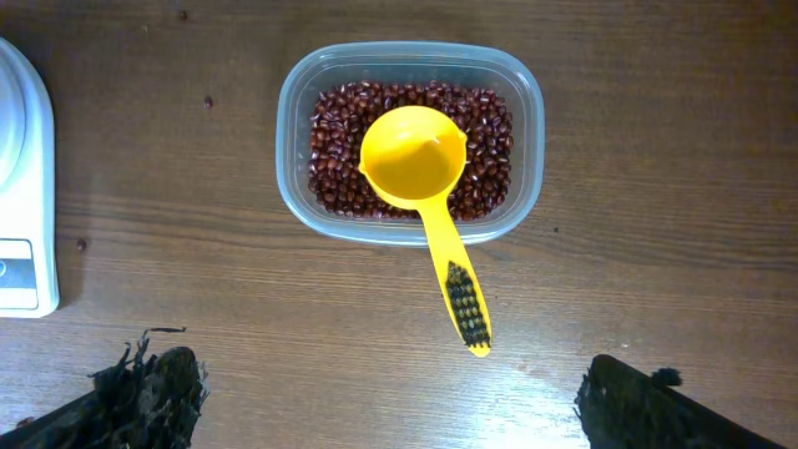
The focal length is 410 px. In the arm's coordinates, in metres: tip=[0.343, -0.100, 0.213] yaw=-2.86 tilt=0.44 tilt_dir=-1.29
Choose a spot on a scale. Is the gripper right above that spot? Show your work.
Scale: pixel (29, 280)
Going straight down, the gripper lands at: (397, 271)
Offset right in the image ~ -0.279 m
Offset up in the image ~ -0.007 m
Image right, in the arm's axes = (cos(yaw), sin(yaw)) = (cos(-2.86), sin(-2.86)) = (-0.961, -0.278)
Image up, in the arm's axes = (-sin(yaw), cos(yaw)) = (0.278, -0.961)
Move = offset right * image right + offset up * image up = -0.279 * (-0.961, -0.278) + (-0.007) * (0.278, -0.961) = (0.266, 0.084) m
Goal = tip + move = (0.343, -0.100) + (0.266, 0.084) = (0.609, -0.016) m
Distance to move = sqrt(0.266**2 + 0.084**2) = 0.279 m
Lined up (within 0.02 m)? 0.279 >= 0.02, so no
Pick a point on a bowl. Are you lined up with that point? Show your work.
Bowl: pixel (469, 66)
Going straight down, the gripper lands at: (397, 271)
Offset right in the image ~ 0.045 m
Offset up in the image ~ 0.135 m
Image right, in the arm's axes = (cos(yaw), sin(yaw)) = (cos(-2.86), sin(-2.86)) = (-0.961, -0.278)
Image up, in the arm's axes = (-sin(yaw), cos(yaw)) = (0.278, -0.961)
Move = offset right * image right + offset up * image up = 0.045 * (-0.961, -0.278) + 0.135 * (0.278, -0.961) = (-0.006, -0.142) m
Goal = tip + move = (0.343, -0.100) + (-0.006, -0.142) = (0.337, -0.242) m
Distance to move = sqrt((-0.006)**2 + (-0.142)**2) = 0.142 m
Lined up (within 0.02 m)? 0.142 >= 0.02, so no
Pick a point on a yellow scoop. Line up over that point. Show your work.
Yellow scoop: pixel (414, 141)
Going straight down, the gripper lands at: (397, 271)
Offset right in the image ~ 0.011 m
Offset up in the image ~ 0.089 m
Image right, in the arm's axes = (cos(yaw), sin(yaw)) = (cos(-2.86), sin(-2.86)) = (-0.961, -0.278)
Image up, in the arm's axes = (-sin(yaw), cos(yaw)) = (0.278, -0.961)
Move = offset right * image right + offset up * image up = 0.011 * (-0.961, -0.278) + 0.089 * (0.278, -0.961) = (0.014, -0.089) m
Goal = tip + move = (0.343, -0.100) + (0.014, -0.089) = (0.357, -0.189) m
Distance to move = sqrt(0.014**2 + (-0.089)**2) = 0.090 m
Lined up already (within 0.02 m)? 0.090 >= 0.02, so no
